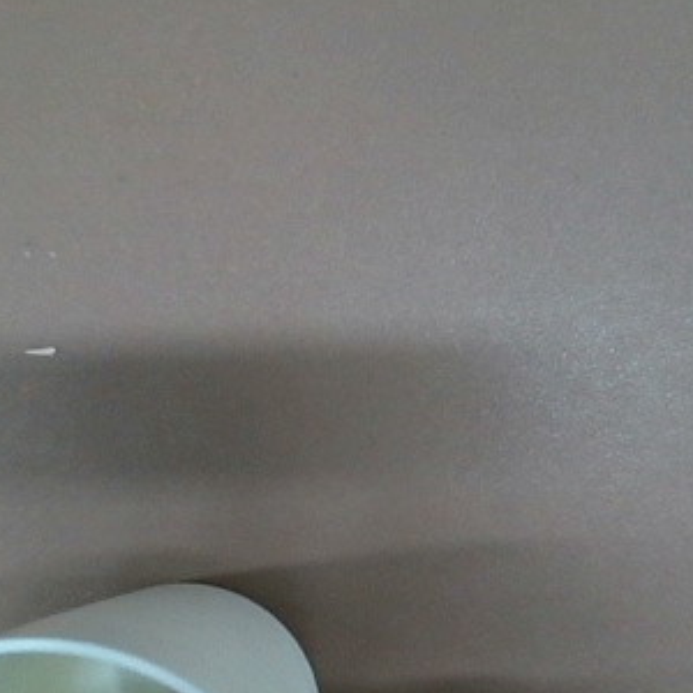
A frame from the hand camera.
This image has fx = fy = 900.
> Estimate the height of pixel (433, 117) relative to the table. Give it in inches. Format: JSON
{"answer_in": 0.0}
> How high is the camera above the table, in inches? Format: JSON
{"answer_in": 7.4}
